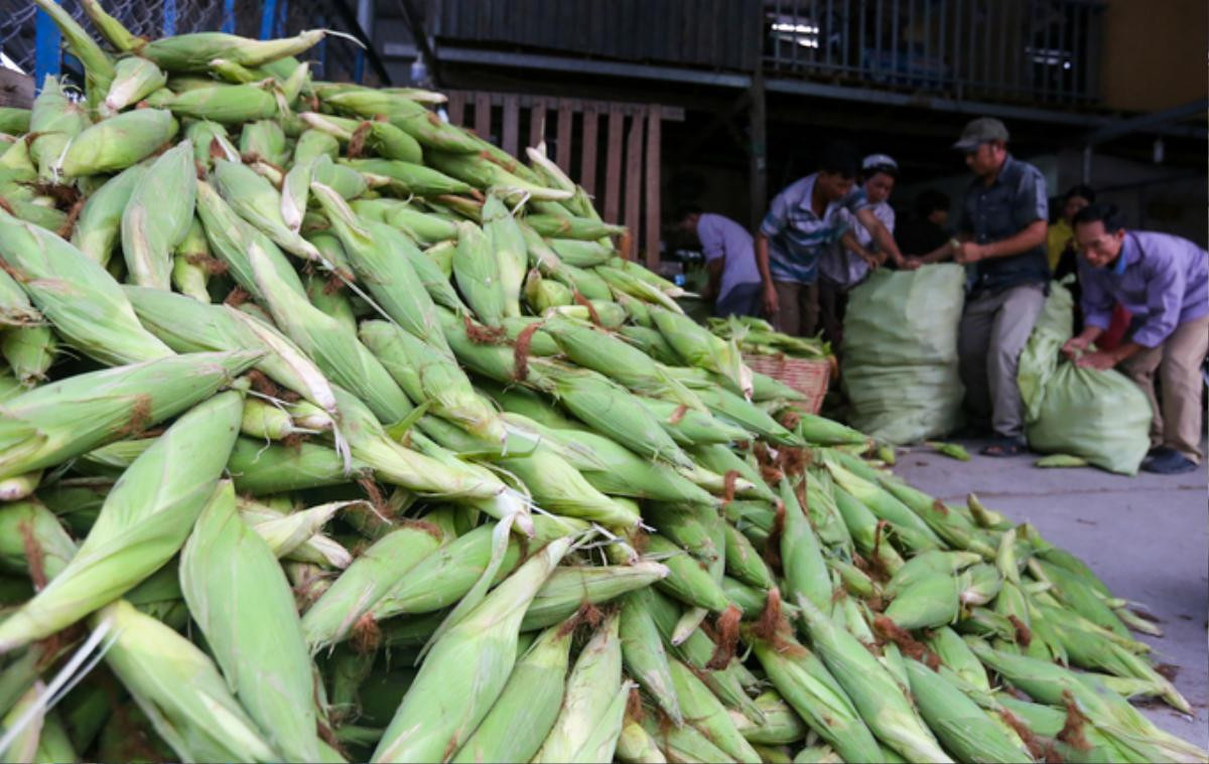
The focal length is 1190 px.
[request] What's the distance to the corn cob at pixel <158, 216> from the camera position? Give it in m. Answer in JSON.
[reply] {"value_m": 1.75}
